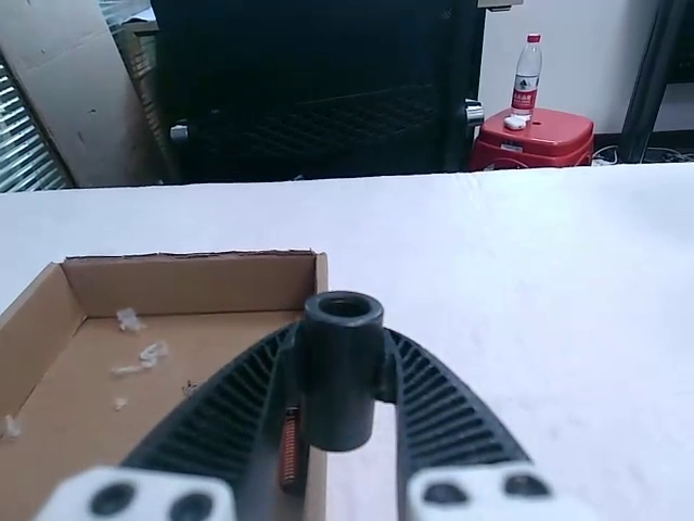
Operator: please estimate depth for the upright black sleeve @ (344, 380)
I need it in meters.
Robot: 0.121 m.
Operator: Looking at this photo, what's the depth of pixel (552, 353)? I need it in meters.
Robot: 0.272 m.
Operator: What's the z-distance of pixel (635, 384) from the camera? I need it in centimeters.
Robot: 25.4 cm.
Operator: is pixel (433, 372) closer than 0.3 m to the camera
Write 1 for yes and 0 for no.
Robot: 1
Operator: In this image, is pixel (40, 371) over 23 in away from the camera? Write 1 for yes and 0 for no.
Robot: 0
